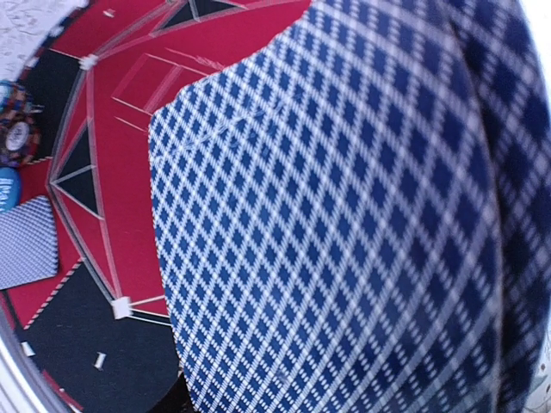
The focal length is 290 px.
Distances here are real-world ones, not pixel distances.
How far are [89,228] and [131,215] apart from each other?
35 mm

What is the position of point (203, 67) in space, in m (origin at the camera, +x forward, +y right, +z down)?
(0.195, -0.054, -0.101)

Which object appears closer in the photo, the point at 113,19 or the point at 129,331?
the point at 129,331

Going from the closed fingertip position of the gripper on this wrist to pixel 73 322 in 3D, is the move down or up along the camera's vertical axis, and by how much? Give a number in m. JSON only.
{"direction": "down", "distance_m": 0.029}

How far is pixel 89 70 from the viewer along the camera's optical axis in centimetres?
19.7

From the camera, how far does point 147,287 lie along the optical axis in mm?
165

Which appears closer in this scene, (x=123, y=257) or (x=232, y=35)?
(x=123, y=257)

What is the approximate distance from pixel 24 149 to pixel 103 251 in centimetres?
12.1

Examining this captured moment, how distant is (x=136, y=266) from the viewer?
16.8 centimetres

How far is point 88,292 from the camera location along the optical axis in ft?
0.537

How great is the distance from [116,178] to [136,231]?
0.131ft

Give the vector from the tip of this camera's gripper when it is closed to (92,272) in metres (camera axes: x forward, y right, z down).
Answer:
(0.073, -0.125, -0.007)

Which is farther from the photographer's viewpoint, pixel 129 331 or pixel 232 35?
pixel 232 35

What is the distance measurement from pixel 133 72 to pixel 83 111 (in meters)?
0.051

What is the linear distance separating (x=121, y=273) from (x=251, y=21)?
0.688 feet

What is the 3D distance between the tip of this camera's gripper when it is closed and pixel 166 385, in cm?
11.3

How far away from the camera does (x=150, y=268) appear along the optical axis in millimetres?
168

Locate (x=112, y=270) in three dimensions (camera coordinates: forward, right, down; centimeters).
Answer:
(16.7, -10.7, 4.3)

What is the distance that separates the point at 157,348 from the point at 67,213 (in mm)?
113

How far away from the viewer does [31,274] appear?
0.162m

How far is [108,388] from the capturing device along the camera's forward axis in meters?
0.151

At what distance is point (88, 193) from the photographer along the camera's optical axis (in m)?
0.176

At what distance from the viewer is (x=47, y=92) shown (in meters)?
0.193

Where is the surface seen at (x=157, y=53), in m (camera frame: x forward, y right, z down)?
(0.198, -0.095, -0.120)
